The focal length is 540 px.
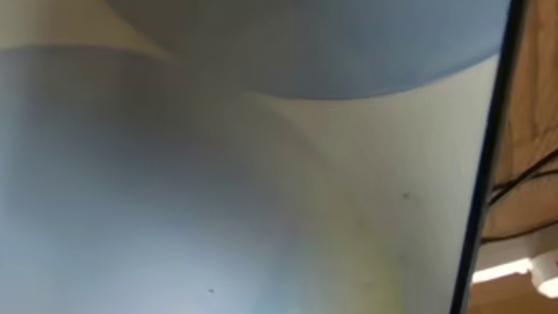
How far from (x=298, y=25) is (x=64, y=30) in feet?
0.09

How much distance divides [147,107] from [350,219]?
0.03 m

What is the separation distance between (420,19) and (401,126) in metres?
0.01

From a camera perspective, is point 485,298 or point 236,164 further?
point 485,298

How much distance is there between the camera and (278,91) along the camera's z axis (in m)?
0.07

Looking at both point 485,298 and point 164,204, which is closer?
point 164,204

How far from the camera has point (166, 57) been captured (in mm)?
67

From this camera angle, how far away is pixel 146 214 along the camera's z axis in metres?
0.07

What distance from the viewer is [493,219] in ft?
1.57

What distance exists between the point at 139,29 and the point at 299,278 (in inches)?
1.61

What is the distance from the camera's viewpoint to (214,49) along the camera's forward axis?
0.07m

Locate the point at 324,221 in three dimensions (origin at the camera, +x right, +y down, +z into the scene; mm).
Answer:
(6, 9, 77)

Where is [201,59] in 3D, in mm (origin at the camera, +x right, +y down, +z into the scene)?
(-10, -12, 68)

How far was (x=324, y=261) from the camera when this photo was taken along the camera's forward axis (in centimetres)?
7.9

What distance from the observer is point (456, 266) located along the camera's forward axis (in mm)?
82

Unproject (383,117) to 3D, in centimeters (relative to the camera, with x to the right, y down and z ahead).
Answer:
(1.3, -0.5, 7.3)

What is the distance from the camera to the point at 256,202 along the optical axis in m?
0.07

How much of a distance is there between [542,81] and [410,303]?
23.0 centimetres

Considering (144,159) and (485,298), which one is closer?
(144,159)

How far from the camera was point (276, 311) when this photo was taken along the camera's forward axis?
0.264 feet
